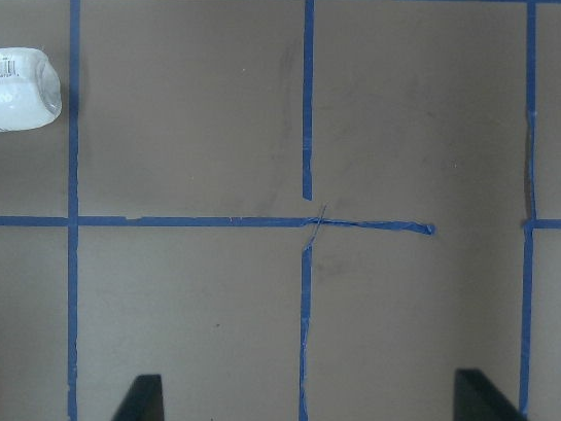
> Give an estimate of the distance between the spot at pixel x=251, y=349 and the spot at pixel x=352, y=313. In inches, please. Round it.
Straight line: 4 in.
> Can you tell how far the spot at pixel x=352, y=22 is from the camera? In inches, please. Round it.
It's roughly 20 in from the lens.
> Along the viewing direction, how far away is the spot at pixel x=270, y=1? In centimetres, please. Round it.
That's 50 cm.
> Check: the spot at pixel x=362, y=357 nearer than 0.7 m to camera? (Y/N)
Y
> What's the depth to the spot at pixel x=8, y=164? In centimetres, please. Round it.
Around 49 cm.
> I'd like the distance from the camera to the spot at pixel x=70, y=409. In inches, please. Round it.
It's roughly 20 in from the lens.
